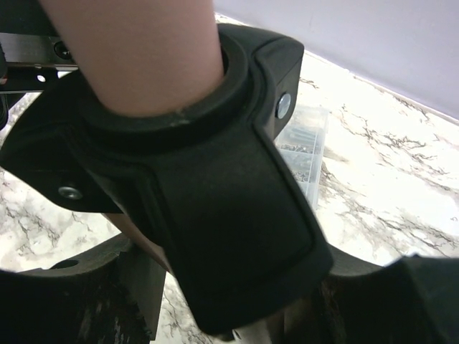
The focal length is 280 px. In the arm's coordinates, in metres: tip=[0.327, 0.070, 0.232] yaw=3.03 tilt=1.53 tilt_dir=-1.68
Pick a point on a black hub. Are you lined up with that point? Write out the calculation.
Black hub: pixel (208, 179)
Where the gripper would land, going straight down: (246, 308)
Gap right in the picture ≈ 0.010 m (measured in the arm's xy plane; from this camera angle, the point appears left of the landing spot)
Gap up in the picture ≈ -0.046 m (measured in the arm's xy plane; from this camera angle, the point appears above the landing spot)
Picture right, in the arm's axes = (cos(yaw), sin(yaw)) = (cos(3.03), sin(3.03)) = (-0.994, 0.111)
Picture up, in the arm's axes = (-sin(yaw), cos(yaw)) = (-0.111, -0.994)
Move = gap right × picture right + gap up × picture up = 0.010 × (-0.994, 0.111) + (-0.046) × (-0.111, -0.994) = (-0.005, 0.047) m
Goal = tip + move = (0.327, 0.070) + (-0.005, 0.047) = (0.322, 0.117) m
Length of the move = √((-0.005)² + 0.047²) = 0.047 m
Lined up (within 0.02 m)? 0.047 ≥ 0.02, so no
